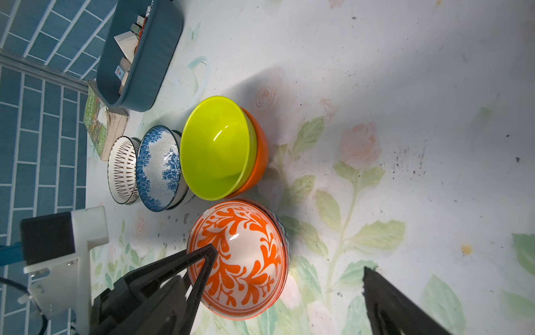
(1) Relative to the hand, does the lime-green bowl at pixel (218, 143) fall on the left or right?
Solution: left
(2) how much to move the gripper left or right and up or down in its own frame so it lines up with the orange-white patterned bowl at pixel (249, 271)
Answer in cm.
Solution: 2.5 centimetres to the left and 10.7 centimetres down
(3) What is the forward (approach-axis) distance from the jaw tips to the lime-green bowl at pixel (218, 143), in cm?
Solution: 18.8 centimetres
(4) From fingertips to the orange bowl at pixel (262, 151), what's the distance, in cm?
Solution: 14.8 centimetres
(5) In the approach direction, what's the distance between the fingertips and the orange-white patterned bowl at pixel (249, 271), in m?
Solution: 0.087 metres
